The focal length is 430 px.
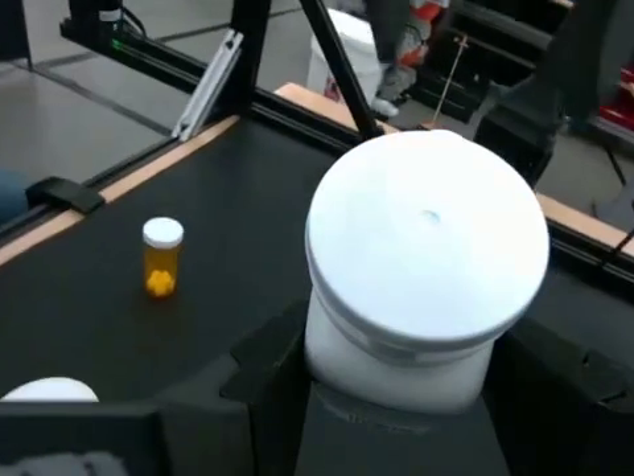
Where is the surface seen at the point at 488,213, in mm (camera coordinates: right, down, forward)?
(29, -4, 70)

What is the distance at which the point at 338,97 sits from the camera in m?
2.309

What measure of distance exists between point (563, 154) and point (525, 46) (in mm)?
1097

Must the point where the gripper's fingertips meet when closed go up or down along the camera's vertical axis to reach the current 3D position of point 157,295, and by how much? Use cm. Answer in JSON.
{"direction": "down", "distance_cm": 2.6}

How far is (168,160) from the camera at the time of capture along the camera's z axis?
0.481m

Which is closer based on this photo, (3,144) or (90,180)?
(90,180)

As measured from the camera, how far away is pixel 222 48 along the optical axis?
1.746 ft

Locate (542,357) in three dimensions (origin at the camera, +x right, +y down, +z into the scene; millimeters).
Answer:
(38, 20, 68)

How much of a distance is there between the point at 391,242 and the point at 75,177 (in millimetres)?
1851

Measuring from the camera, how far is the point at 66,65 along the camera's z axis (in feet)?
7.607

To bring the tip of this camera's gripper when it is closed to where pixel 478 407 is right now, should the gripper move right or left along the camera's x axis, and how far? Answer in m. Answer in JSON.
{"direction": "right", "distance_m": 0.113}

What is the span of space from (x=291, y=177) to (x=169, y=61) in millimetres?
307

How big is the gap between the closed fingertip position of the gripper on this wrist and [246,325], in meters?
0.251

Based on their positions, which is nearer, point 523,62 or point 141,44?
point 141,44

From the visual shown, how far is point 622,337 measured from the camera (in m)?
0.449

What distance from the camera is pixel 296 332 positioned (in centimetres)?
8.4

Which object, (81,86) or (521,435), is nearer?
(521,435)

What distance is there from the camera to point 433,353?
0.065 metres

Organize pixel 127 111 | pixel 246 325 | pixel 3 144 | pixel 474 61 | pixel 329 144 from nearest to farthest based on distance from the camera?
pixel 246 325, pixel 329 144, pixel 3 144, pixel 127 111, pixel 474 61

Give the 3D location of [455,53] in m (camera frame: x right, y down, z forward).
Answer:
(1.139, -1.514, 3.424)

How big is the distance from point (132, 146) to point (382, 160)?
203.2cm

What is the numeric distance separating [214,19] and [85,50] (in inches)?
52.00

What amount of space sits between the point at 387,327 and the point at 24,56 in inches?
108.58

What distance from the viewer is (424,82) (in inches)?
128.93

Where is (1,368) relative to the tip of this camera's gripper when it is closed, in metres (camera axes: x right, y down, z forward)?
(-0.212, 0.061, 0.167)

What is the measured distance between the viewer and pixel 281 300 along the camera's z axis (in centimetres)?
36.9

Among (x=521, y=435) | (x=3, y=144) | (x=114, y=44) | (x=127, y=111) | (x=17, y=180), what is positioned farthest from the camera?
(x=127, y=111)
